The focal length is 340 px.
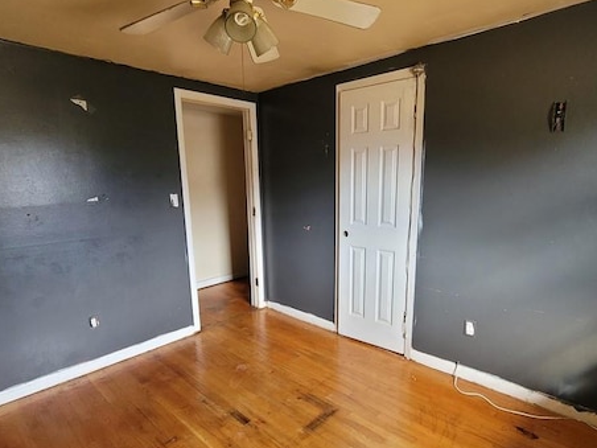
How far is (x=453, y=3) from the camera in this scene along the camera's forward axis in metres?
1.76

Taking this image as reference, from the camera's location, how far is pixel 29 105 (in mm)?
2211

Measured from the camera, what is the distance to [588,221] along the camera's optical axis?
1.79 metres

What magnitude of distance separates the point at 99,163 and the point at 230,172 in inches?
93.4

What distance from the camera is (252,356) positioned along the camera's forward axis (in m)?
2.65

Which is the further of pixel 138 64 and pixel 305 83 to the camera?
pixel 305 83

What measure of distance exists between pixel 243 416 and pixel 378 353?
4.00ft

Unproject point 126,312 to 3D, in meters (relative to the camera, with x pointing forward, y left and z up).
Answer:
(2.68, 1.39, -0.72)

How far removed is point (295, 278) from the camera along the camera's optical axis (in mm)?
3423

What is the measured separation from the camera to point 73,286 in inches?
95.0

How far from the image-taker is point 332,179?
298cm

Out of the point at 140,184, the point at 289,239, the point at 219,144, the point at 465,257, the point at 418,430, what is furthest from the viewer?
the point at 219,144

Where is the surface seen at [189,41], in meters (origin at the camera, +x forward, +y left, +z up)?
(2.15, 0.67, 1.11)

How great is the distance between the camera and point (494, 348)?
215 centimetres

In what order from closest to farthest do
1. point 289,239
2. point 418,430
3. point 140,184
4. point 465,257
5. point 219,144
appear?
point 418,430 → point 465,257 → point 140,184 → point 289,239 → point 219,144

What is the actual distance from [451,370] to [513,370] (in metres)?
0.39

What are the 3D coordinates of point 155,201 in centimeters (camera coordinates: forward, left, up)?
(281, 118, 18)

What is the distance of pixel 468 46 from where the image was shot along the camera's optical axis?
2.16 metres

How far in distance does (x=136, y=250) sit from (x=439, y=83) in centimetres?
256

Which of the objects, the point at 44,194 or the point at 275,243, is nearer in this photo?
the point at 44,194

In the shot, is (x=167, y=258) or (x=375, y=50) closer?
(x=375, y=50)

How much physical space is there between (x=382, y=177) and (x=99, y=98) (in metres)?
2.15

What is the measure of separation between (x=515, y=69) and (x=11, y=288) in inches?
133
